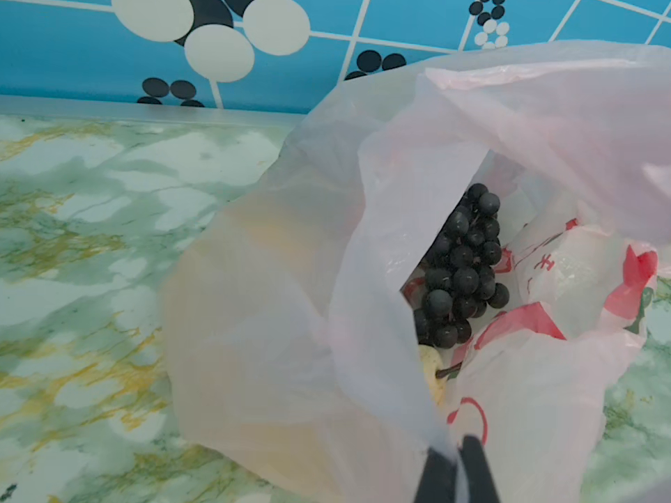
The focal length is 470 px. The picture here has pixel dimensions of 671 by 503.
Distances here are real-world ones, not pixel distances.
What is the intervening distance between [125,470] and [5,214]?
0.609ft

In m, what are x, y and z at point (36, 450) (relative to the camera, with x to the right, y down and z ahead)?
(-0.151, 0.096, 0.305)

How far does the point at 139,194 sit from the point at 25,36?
14.6 cm

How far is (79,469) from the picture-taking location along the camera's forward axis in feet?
0.991

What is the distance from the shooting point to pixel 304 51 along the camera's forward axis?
443 millimetres

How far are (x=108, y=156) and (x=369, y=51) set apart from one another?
0.778ft

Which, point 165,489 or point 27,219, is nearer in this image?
point 165,489

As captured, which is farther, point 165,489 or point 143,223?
point 143,223

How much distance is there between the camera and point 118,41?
419mm

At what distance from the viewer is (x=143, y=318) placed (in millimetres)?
348

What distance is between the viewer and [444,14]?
0.424m

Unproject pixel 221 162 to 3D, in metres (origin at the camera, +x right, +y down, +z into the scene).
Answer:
(-0.090, -0.073, 0.422)

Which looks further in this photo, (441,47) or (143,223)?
(441,47)

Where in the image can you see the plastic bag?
(551, 151)

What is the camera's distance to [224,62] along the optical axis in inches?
17.50

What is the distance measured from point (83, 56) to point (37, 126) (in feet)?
0.210

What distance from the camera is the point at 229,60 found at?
443 millimetres

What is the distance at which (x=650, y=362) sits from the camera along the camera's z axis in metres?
0.379
